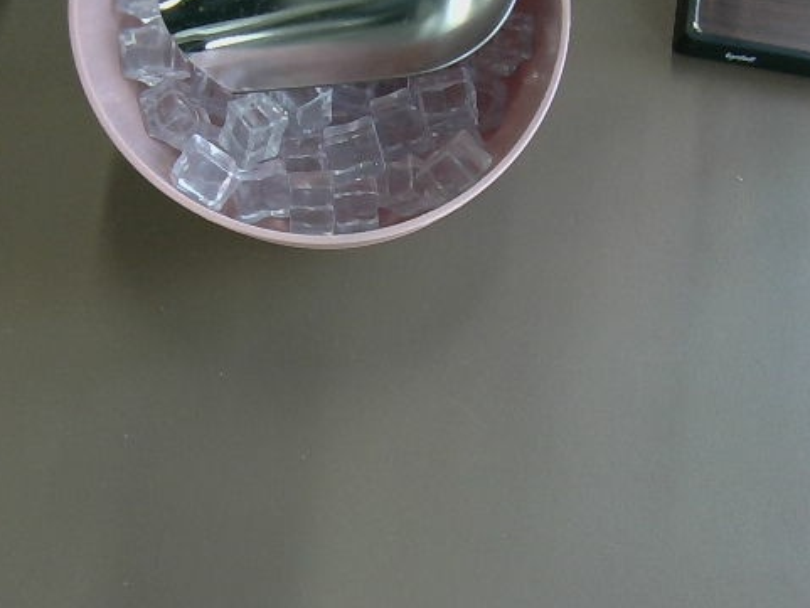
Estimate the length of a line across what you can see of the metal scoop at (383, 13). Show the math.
Real span ≈ 14.3 cm
Opposite edges: (162, 13), (507, 13)
Span in the image = 507 - 162 = 345 px
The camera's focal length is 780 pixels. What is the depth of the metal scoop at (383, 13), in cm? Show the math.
Distance = focal length * real span / span in the image = 780 * 14.3 / 345 = 32.3 cm
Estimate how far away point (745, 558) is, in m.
0.382
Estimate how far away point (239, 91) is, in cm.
33.7
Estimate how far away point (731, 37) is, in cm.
41.4
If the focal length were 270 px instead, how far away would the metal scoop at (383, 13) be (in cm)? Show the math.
Distance = focal length * real span / span in the image = 270 * 14.3 / 345 = 11.2 cm
